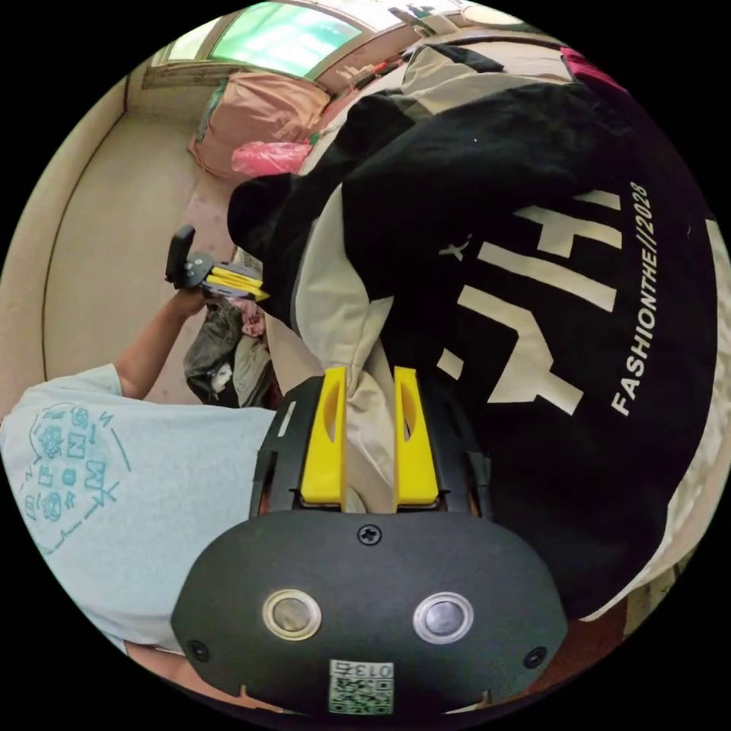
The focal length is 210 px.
Along the viewing direction, how far away is point 531,266? I need it in cm. Round it. Digits only.
12

how far is point 525,423 from point 514,484 in real life
I need it in cm. Round it. Digits only.
4

What's the camera's distance to point 495,333? I need it in cm. Round it. Digits only.
14

Camera distance of point 514,484? I need it in cm. Round it. Digits only.
12

Which one is less deep in the scene, point 459,484 or point 515,272?
point 459,484

Looking at this photo, what's the depth of point 522,511? I need it in cm. Round it. Digits only.
11

depth of point 525,423
I need it in cm. Round it. Digits only.
12

Estimate how far point 522,511 lies from point 459,484 in the physical scene. I need it in cm. Round it. Digits only.
11

